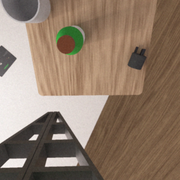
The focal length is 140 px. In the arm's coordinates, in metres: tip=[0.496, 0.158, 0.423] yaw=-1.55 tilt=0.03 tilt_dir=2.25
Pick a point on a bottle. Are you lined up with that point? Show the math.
Bottle: at (68, 41)
Spot straight below the gripper: (80, 46)
Gap right in the picture: about -0.009 m
Gap up in the picture: about 0.032 m
Picture right, in the arm's axes = (cos(yaw), sin(yaw)) = (cos(-1.55), sin(-1.55)) = (0.021, -1.000)
Picture up, in the arm's axes = (-sin(yaw), cos(yaw)) = (1.000, 0.021)
Move = gap right * picture right + gap up * picture up = -0.009 * (0.021, -1.000) + 0.032 * (1.000, 0.021) = (0.032, 0.010) m
New position = tip + move = (0.496, 0.158) + (0.032, 0.010) = (0.528, 0.168) m
Length of the move = sqrt(0.032^2 + 0.010^2) = 0.034 m
Lined up (within 0.02 m)? 0.034 >= 0.02, so no
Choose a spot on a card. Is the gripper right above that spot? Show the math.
Card: at (1, 61)
Spot straight below the gripper: (80, 46)
Gap right in the picture: about -0.240 m
Gap up in the picture: about -0.038 m
Picture right, in the arm's axes = (cos(yaw), sin(yaw)) = (cos(-1.55), sin(-1.55)) = (0.021, -1.000)
Picture up, in the arm's axes = (-sin(yaw), cos(yaw)) = (1.000, 0.021)
Move = gap right * picture right + gap up * picture up = -0.240 * (0.021, -1.000) + (-0.038) * (1.000, 0.021) = (-0.043, 0.239) m
New position = tip + move = (0.496, 0.158) + (-0.043, 0.239) = (0.453, 0.397) m
Length of the move = sqrt((-0.043)^2 + 0.239^2) = 0.243 m
Lined up (within 0.02 m)? 0.243 >= 0.02, so no
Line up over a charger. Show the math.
Charger: at (137, 59)
Spot straight below the gripper: (80, 46)
Gap right in the picture: about 0.154 m
Gap up in the picture: about -0.032 m
Picture right, in the arm's axes = (cos(yaw), sin(yaw)) = (cos(-1.55), sin(-1.55)) = (0.021, -1.000)
Picture up, in the arm's axes = (-sin(yaw), cos(yaw)) = (1.000, 0.021)
Move = gap right * picture right + gap up * picture up = 0.154 * (0.021, -1.000) + (-0.032) * (1.000, 0.021) = (-0.029, -0.155) m
New position = tip + move = (0.496, 0.158) + (-0.029, -0.155) = (0.467, 0.003) m
Length of the move = sqrt((-0.029)^2 + (-0.155)^2) = 0.158 m
Lined up before moving (within 0.02 m)? 0.158 >= 0.02, so no
